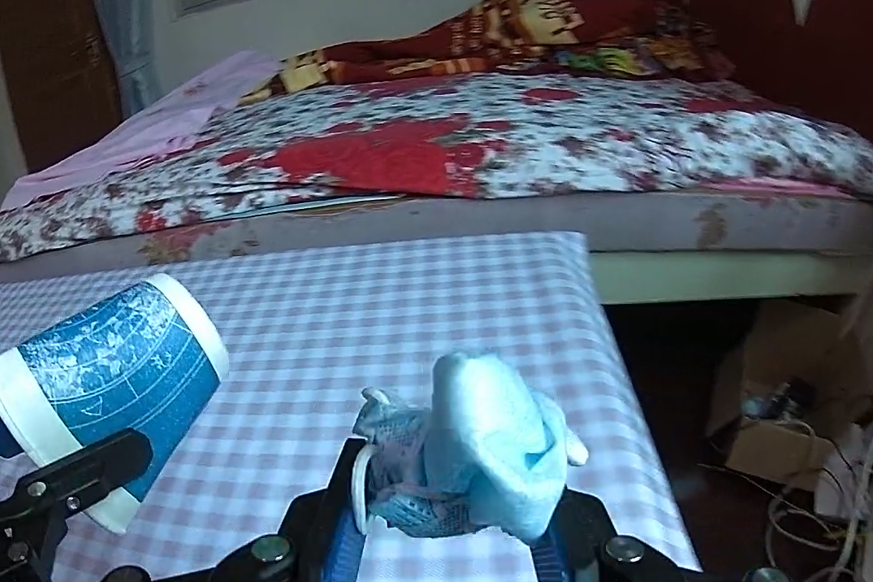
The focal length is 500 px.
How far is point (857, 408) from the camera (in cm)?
63.3
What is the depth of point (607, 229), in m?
0.681
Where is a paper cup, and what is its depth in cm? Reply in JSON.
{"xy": [141, 361], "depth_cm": 14.7}
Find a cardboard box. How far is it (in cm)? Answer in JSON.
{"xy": [795, 339], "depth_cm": 84.1}
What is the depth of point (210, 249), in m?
0.704
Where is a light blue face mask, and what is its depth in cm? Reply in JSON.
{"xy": [479, 460], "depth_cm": 8.5}
